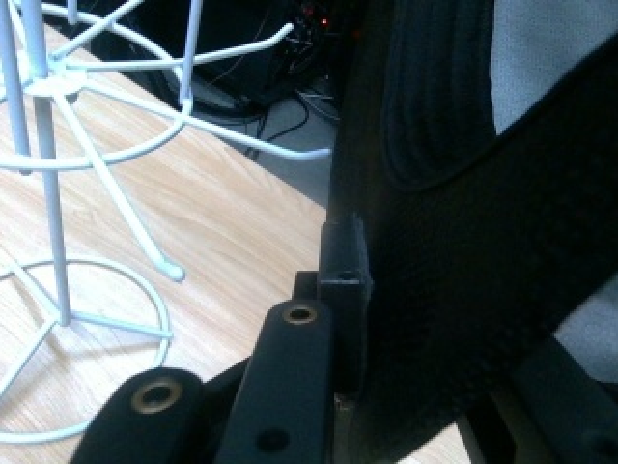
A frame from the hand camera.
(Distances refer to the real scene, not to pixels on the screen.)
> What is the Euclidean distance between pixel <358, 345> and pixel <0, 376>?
As the crow flies, pixel <358, 345> to pixel <0, 376> is 27.7 cm.
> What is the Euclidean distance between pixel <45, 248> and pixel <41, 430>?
As the crow flies, pixel <45, 248> to pixel <41, 430> is 14.1 cm.
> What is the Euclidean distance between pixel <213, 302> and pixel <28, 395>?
As the crow flies, pixel <213, 302> to pixel <28, 395> is 13.5 cm.
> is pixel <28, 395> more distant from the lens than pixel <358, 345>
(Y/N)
Y
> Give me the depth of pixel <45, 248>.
Pixel <45, 248> sits 33.7 cm from the camera.
